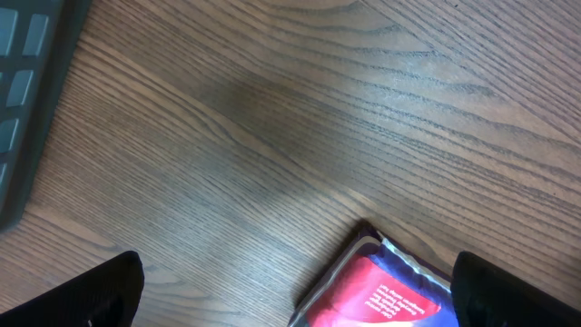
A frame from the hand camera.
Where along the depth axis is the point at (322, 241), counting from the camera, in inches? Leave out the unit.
10.2

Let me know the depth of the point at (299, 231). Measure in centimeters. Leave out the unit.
25.8

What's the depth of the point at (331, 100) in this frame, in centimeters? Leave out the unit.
22.5

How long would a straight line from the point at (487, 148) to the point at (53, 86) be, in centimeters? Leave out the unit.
33.7

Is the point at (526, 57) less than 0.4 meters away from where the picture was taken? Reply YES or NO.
YES.

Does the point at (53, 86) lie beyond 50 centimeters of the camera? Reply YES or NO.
NO.

